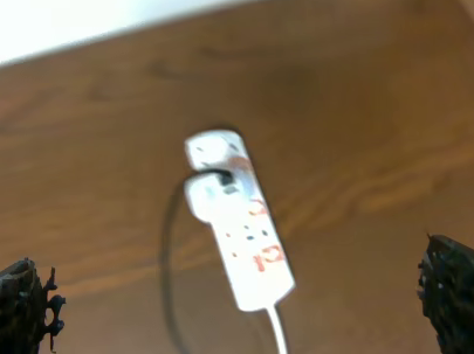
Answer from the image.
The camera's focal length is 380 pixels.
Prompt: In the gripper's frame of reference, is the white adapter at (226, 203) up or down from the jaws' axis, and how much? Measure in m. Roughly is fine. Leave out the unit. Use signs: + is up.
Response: -0.16

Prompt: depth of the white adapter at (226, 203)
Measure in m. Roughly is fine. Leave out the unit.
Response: 0.41

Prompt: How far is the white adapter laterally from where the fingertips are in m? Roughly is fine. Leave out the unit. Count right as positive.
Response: 0.01

